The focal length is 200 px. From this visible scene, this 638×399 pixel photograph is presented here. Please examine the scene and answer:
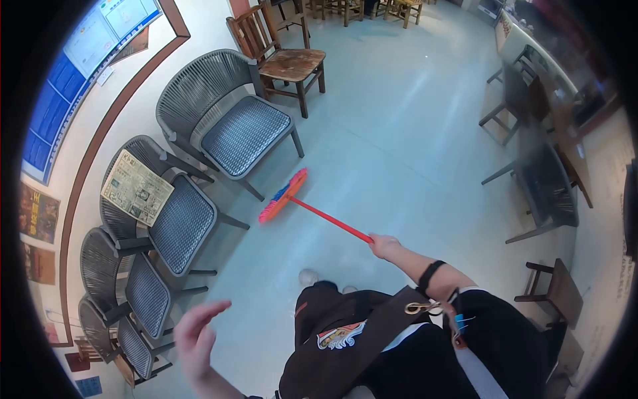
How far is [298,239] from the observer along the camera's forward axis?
1.401m

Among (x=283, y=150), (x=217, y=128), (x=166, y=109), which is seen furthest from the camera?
(x=283, y=150)

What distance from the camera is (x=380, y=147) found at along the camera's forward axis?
195.5 cm

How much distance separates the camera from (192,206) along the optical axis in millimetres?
881

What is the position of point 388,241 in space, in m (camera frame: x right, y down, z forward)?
(0.164, 0.087, 0.552)

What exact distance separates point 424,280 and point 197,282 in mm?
1397

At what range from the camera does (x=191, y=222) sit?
0.857 meters

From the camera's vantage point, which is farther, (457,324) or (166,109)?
(166,109)

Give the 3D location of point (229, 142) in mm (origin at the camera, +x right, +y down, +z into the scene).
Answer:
(-536, -360, 956)

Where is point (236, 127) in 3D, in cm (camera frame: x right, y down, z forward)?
(-51.6, -45.7, 97.8)

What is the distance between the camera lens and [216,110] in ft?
3.748

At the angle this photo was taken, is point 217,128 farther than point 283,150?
No

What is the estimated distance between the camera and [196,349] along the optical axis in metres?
0.158

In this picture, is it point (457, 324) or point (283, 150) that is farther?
point (283, 150)

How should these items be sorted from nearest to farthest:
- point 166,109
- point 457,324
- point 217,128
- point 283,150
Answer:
1. point 457,324
2. point 166,109
3. point 217,128
4. point 283,150

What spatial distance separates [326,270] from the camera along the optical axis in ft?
4.117

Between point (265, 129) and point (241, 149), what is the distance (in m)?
0.156

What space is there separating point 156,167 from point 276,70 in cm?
92.5

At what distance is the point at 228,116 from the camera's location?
3.302ft

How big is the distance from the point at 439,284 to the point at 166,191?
50.80 inches

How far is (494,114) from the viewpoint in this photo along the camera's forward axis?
115.6cm

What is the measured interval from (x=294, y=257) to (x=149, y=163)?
3.418 ft

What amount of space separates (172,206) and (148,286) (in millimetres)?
503
